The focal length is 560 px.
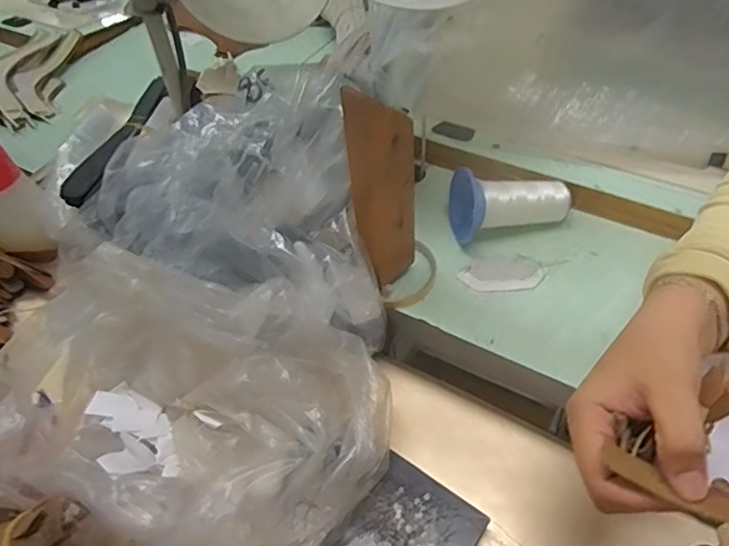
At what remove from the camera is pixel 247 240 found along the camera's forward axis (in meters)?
0.430

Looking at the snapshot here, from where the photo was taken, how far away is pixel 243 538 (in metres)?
0.352

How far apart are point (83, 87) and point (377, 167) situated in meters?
0.588

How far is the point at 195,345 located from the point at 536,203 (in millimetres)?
330

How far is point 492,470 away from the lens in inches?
17.31

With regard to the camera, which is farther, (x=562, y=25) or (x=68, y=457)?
(x=562, y=25)

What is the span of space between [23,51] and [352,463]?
0.707 m

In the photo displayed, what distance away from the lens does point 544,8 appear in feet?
1.774

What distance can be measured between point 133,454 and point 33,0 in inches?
31.67

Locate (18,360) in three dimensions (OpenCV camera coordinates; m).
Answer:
(-0.292, 0.074, 0.484)

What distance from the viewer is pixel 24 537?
37.0cm

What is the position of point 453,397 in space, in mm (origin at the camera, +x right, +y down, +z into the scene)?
(77, 108, 484)

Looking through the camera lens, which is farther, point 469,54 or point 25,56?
point 25,56

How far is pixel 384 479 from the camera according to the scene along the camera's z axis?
0.418 m

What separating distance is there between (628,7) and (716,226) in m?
0.217

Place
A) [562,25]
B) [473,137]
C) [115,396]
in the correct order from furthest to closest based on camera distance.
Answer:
[473,137] → [562,25] → [115,396]

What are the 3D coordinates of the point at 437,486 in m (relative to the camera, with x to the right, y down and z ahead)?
(0.054, 0.157, 0.411)

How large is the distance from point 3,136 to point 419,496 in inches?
25.66

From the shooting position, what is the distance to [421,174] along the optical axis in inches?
24.54

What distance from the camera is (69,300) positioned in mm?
482

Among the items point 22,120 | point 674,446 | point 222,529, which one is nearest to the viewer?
point 674,446

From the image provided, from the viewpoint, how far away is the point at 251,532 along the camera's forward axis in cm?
35.5

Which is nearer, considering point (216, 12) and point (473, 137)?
point (216, 12)
